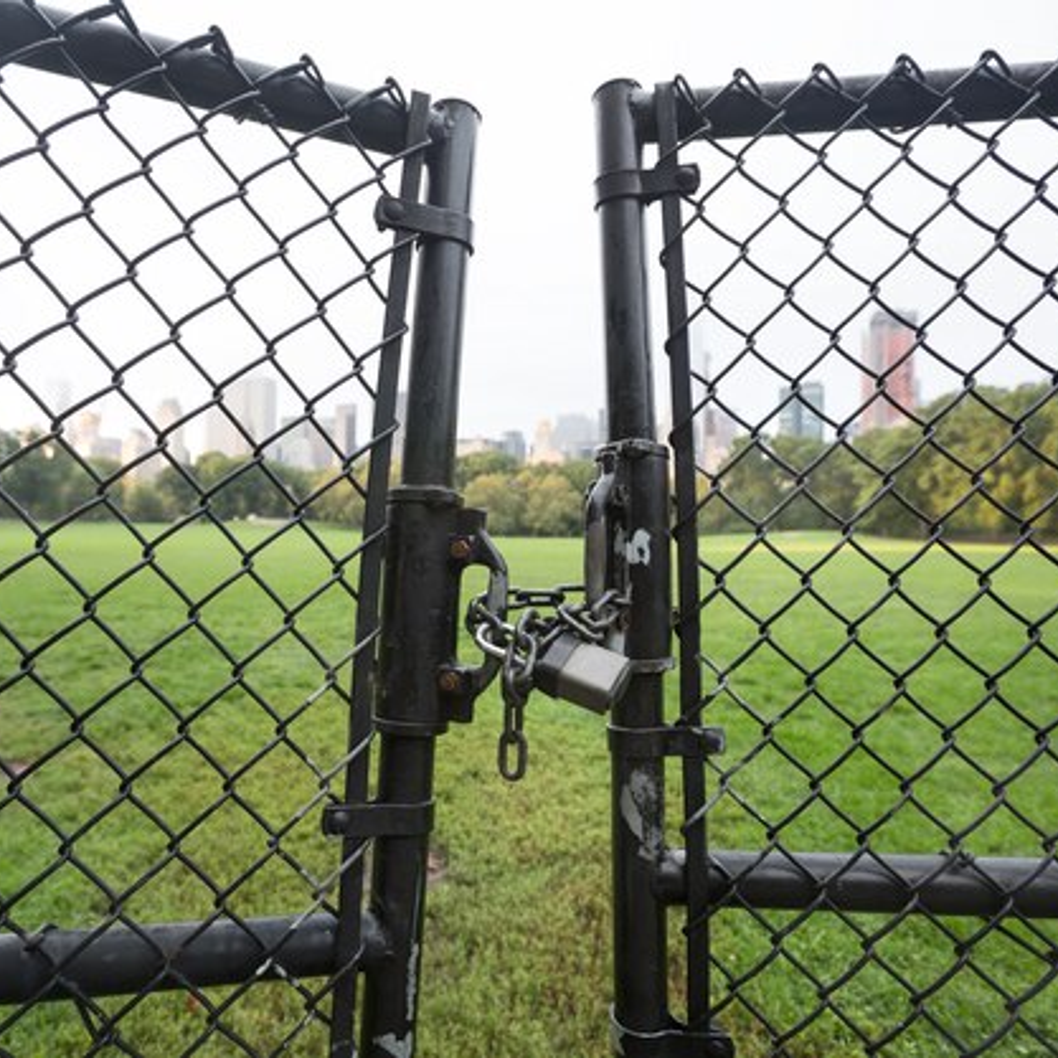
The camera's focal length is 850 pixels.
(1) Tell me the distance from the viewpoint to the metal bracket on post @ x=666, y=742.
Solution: 70.6 centimetres
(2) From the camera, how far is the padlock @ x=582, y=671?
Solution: 62.8 centimetres
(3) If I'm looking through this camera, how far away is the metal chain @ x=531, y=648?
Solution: 63.4 centimetres
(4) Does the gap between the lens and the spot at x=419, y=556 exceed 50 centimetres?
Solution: yes
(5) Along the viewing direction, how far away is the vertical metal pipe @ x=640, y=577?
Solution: 70.2 centimetres
